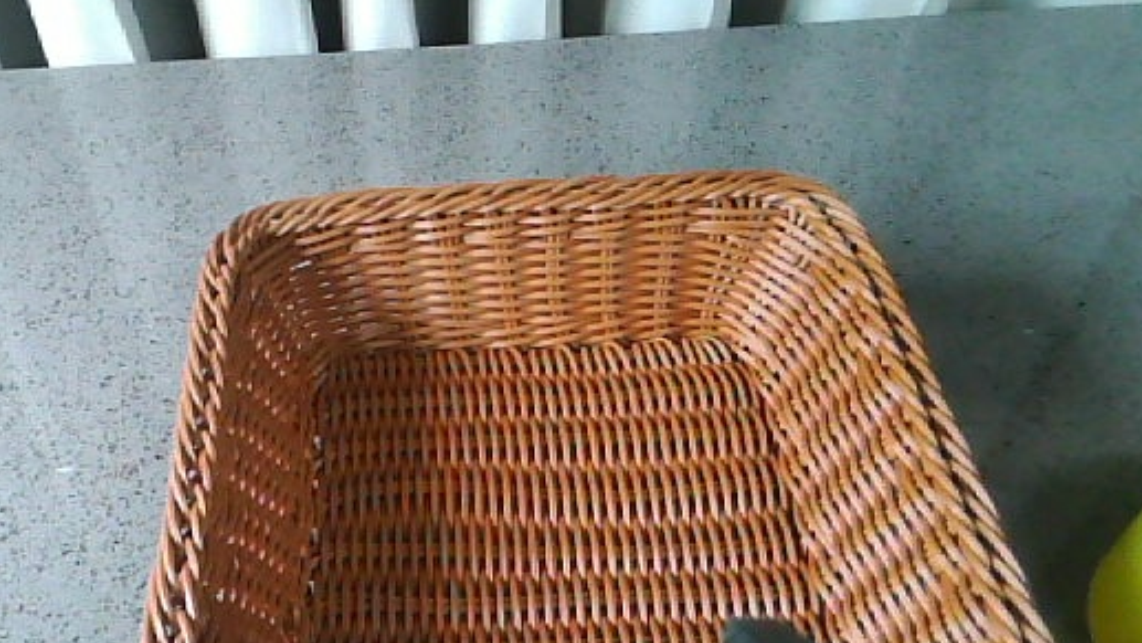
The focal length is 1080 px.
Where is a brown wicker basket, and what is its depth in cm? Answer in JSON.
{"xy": [241, 301], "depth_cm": 40.1}
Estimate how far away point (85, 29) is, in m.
0.59
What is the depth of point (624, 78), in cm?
58.6
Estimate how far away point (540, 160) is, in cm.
54.4
